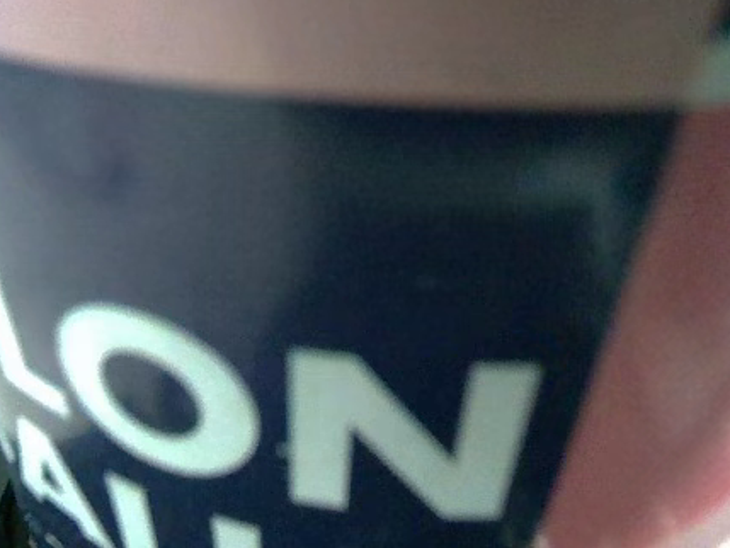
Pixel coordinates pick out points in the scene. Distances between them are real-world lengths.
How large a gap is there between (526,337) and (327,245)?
0.01 meters

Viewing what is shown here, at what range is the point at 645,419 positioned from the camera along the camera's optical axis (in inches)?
1.73

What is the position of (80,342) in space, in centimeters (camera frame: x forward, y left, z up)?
(4.2, 1.8, -0.4)

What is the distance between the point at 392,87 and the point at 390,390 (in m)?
0.02

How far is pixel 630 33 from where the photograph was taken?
1.18 inches

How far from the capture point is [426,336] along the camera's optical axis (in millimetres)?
37

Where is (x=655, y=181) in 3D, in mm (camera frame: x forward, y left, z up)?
(33, -14, 4)

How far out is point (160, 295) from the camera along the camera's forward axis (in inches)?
1.44

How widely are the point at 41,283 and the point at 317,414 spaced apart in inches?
0.76

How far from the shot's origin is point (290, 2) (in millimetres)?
28

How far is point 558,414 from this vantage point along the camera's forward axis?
0.135 ft

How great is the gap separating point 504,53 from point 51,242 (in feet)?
0.09

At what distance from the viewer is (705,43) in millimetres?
30

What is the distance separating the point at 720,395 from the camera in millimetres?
45

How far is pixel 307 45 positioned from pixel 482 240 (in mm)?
13

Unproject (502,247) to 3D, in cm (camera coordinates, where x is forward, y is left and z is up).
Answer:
(3.4, -0.7, 0.1)

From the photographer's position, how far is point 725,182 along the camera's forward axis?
0.03 metres
